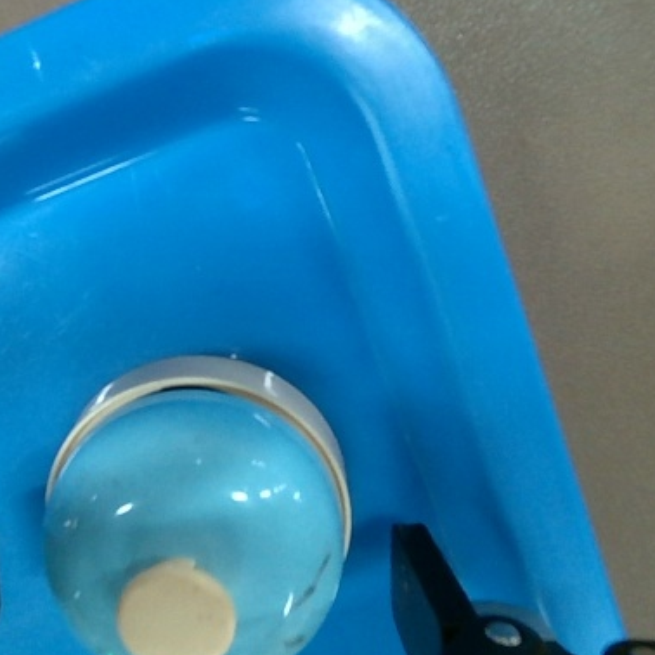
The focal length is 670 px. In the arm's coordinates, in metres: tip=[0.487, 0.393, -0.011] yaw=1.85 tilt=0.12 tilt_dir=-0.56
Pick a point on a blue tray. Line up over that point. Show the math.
Blue tray: at (200, 205)
Where the gripper would land: (193, 537)
Gap right in the image ≈ 0.006 m
Gap up in the image ≈ 0.082 m
Image right, in the arm's axes = (cos(yaw), sin(yaw)) = (cos(1.85), sin(1.85)) = (-0.276, 0.961)
Image up, in the arm's axes = (-sin(yaw), cos(yaw)) = (-0.961, -0.276)
Move = gap right × image right + gap up × image up = 0.006 × (-0.276, 0.961) + 0.082 × (-0.961, -0.276) = (-0.080, -0.017) m
Goal = tip + move = (0.487, 0.393) + (-0.080, -0.017) = (0.407, 0.376) m
Length of the move = √((-0.080)² + (-0.017)²) = 0.082 m
Already lined up (within 0.02 m)? 0.082 ≥ 0.02, so no
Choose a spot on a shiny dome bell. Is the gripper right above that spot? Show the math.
Shiny dome bell: at (194, 544)
Where the gripper would land: (193, 537)
Gap right in the image ≈ 0.008 m
Gap up in the image ≈ 0.027 m
Image right, in the arm's axes = (cos(yaw), sin(yaw)) = (cos(1.85), sin(1.85)) = (-0.276, 0.961)
Image up, in the arm's axes = (-sin(yaw), cos(yaw)) = (-0.961, -0.276)
Move = gap right × image right + gap up × image up = 0.008 × (-0.276, 0.961) + 0.027 × (-0.961, -0.276) = (-0.028, 0.000) m
Goal = tip + move = (0.487, 0.393) + (-0.028, 0.000) = (0.459, 0.393) m
Length of the move = √((-0.028)² + 0.000²) = 0.028 m
Lined up (within 0.02 m)? 0.028 ≥ 0.02, so no
